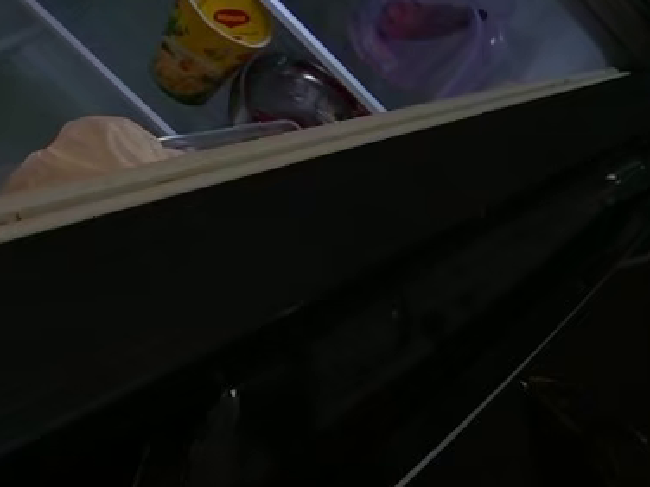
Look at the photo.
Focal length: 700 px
please estimate depth for the point at 120,323
Measure in inches. -> roughly 3.7 inches
Distance from the point at 280,199 to the point at 120,323 in inches? -> roughly 1.8 inches
How far does the point at 291,235 sit from the point at 381,173 in inches? -> roughly 1.4 inches
whether the point at 291,235 is farther from the viewer than the point at 173,341 -> yes
Does the point at 381,173 or the point at 550,408 sit farther from the camera? -> the point at 381,173
whats closer to the camera the point at 280,199 or the point at 49,215 -> the point at 49,215
Distance, the point at 49,215 to the point at 173,341 in inches? -> roughly 1.0 inches
